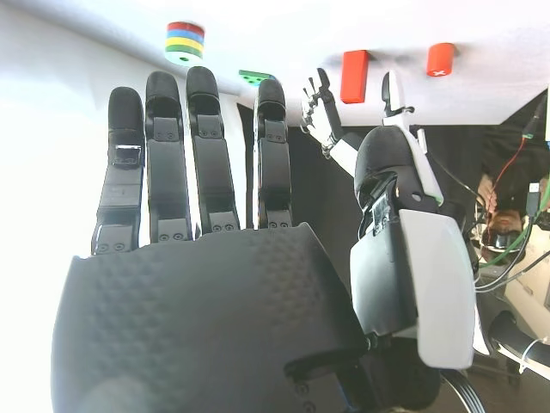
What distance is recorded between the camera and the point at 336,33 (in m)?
0.332

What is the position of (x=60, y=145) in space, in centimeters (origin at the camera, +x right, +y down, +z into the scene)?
(-29.3, -10.2, 35.7)

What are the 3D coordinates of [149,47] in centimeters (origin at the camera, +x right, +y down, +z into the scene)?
(-20.1, -27.6, 42.1)

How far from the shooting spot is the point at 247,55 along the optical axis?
420 mm

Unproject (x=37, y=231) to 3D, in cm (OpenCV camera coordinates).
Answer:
(-31.4, 1.4, 34.4)

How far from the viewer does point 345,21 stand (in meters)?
0.304

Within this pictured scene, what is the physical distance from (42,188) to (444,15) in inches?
20.40

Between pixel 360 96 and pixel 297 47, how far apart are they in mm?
112

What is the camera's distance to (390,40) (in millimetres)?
330

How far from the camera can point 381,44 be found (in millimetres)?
344

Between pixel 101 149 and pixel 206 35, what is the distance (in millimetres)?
223

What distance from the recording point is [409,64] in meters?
0.386

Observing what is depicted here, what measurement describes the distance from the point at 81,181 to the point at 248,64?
319 mm

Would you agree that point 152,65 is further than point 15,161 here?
Yes

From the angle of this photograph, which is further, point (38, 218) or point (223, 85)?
point (223, 85)

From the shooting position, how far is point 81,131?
14.74 inches

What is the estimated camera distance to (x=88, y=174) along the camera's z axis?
1.268 ft

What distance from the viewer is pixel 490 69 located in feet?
1.207

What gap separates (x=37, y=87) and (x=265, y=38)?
30.6 cm

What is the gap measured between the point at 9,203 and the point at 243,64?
39.1 cm

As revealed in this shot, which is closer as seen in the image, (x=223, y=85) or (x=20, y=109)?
(x=20, y=109)
